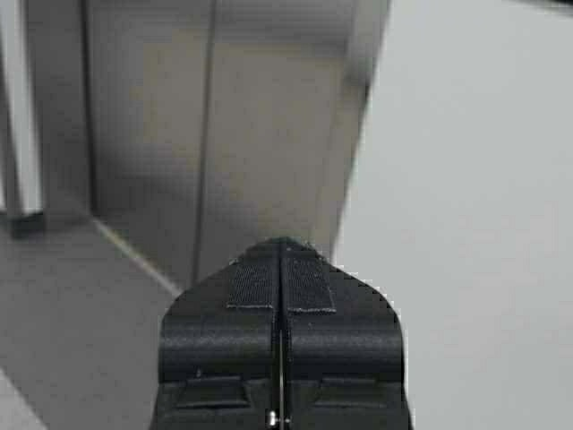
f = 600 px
* **pixel (15,333) distance from lens (cm):** 151
* **range the elevator doors near (225,134) to pixel (506,374) (cm):** 84
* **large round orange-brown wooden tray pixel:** No large round orange-brown wooden tray in this image.
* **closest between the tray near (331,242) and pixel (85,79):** Not in frame.
